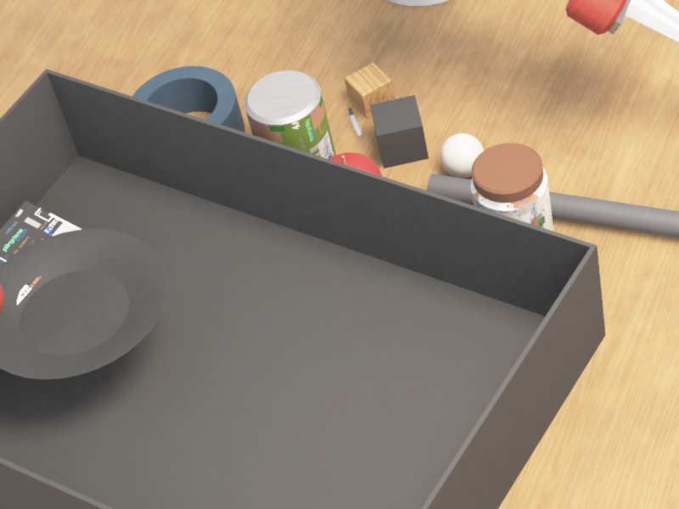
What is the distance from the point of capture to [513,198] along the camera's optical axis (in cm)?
160.0

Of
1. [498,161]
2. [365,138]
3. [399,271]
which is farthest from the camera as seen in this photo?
[365,138]

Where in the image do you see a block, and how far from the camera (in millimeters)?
(399, 131), 1800 millimeters

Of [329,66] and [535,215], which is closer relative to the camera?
[535,215]

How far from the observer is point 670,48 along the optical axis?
1879mm

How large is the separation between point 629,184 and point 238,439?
1.474 ft

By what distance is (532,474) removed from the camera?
1.563 m

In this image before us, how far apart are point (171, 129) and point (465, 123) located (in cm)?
29.6

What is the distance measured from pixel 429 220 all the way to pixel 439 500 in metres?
0.319

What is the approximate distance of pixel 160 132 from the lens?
179.6 centimetres

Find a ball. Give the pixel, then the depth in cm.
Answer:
(460, 154), 177.6 cm

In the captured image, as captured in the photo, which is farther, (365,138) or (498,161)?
(365,138)

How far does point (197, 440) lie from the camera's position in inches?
64.66

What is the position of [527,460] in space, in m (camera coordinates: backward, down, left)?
(-1.572, 0.174, -0.159)

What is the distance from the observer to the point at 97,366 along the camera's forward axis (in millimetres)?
1615

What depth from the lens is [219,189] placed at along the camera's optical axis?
1.814 meters

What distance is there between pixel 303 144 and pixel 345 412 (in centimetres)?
28.0

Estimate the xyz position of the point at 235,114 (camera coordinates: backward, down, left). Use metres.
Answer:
(-1.867, -0.141, 0.104)

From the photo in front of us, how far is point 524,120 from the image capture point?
184.5 cm
